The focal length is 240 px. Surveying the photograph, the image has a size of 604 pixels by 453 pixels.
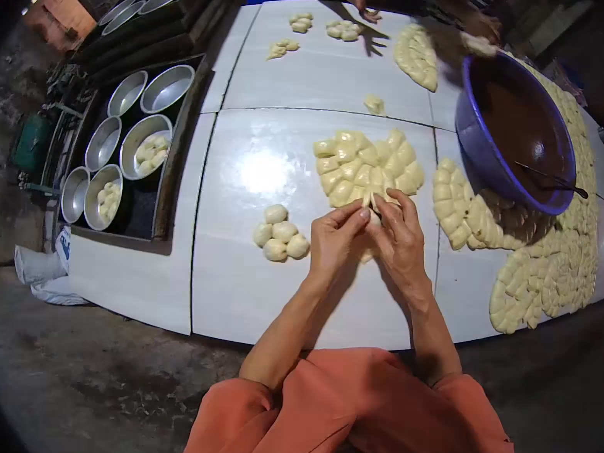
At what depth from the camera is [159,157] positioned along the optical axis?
444 mm

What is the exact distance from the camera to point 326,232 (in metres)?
0.34

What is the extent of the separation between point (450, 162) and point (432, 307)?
322 millimetres

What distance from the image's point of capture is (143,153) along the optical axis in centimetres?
44.5

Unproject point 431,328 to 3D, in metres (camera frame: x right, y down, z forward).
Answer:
(0.201, 0.162, 0.308)

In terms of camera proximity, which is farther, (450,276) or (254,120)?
(254,120)

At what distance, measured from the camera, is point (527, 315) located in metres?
0.39

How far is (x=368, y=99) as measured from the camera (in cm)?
46.5

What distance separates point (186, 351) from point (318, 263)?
965mm

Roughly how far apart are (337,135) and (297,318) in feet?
1.16

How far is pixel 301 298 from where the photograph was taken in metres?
0.33

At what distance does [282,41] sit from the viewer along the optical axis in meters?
0.47

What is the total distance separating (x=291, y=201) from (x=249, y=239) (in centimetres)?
10.8

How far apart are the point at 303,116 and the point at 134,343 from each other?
1.21 m

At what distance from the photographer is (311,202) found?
0.45 meters

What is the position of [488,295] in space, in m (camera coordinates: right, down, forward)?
(0.438, 0.166, 0.415)

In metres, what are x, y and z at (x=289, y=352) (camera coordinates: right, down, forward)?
(-0.022, 0.191, 0.325)

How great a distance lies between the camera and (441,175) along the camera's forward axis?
42.9cm

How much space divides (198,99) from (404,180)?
50.5cm

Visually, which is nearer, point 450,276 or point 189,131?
point 450,276
